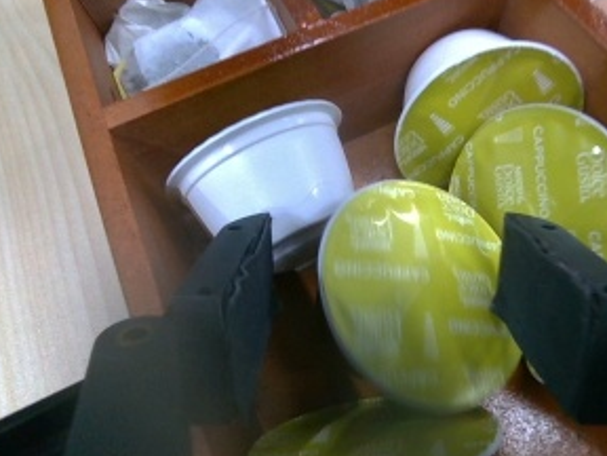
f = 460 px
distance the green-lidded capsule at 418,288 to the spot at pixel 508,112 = 5.3 centimeters
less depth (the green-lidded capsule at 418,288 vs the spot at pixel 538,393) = the green-lidded capsule at 418,288
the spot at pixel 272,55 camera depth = 11.8 centimeters
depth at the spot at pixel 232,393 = 6.7 centimeters
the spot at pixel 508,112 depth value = 11.1 centimeters
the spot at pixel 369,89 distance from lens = 14.0 centimeters
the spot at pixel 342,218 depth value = 10.4 centimeters
